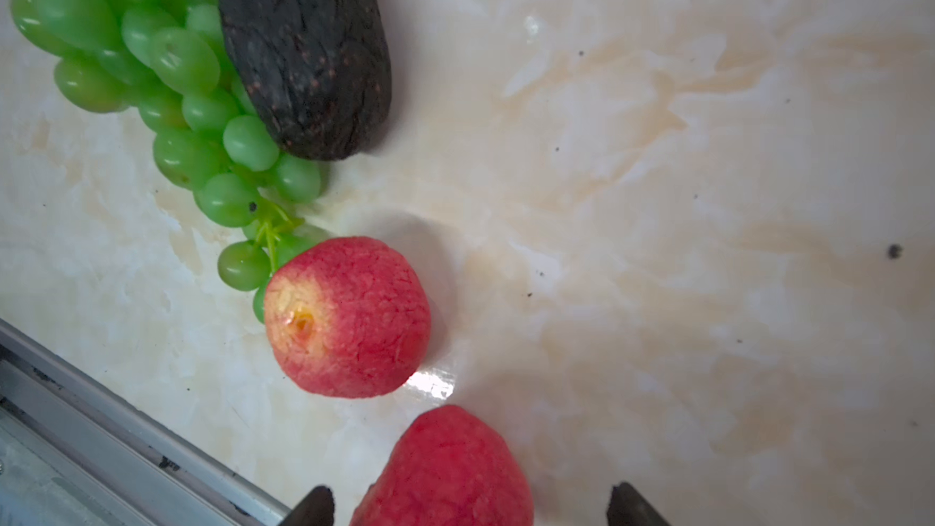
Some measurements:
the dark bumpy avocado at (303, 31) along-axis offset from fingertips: 2.5 in.
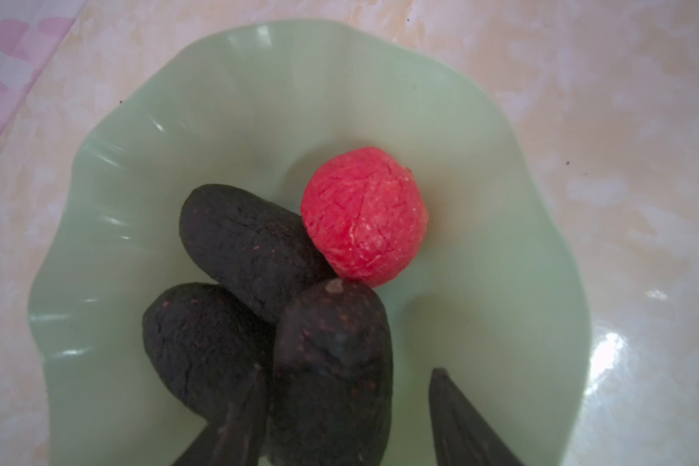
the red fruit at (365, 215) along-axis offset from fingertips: 1.2 in.
